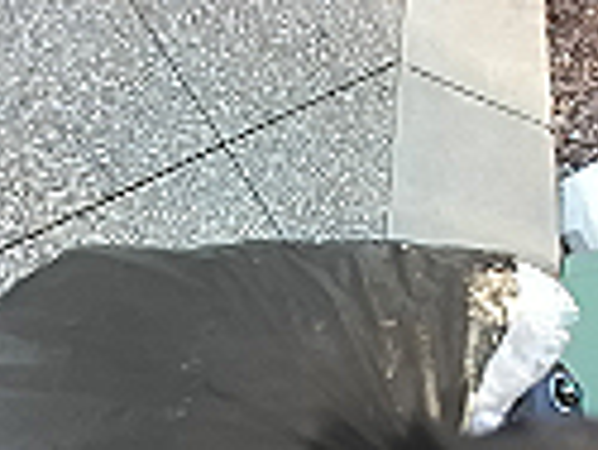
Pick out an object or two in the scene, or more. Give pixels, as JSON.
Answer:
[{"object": "trash bag", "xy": [203, 347]}]

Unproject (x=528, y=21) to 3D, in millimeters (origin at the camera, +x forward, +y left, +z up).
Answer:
(1458, -753, 670)

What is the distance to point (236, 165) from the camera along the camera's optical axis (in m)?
0.907

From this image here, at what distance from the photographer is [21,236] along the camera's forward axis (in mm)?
689

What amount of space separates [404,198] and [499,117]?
1.527 ft

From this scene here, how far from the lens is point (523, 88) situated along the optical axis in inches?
53.19

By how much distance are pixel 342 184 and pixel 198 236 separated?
14.07 inches

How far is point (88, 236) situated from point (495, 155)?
3.432ft

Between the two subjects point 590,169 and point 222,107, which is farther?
point 590,169

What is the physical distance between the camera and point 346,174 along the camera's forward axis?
3.312 ft

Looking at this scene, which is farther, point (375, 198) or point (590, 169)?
point (590, 169)

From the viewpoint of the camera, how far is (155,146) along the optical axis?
847 mm

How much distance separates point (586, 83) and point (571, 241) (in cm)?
65.8

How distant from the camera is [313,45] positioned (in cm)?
106.8

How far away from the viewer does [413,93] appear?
1.158m

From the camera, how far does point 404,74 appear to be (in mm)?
1165

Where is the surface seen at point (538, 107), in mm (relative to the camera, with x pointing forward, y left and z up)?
(1356, -729, 359)
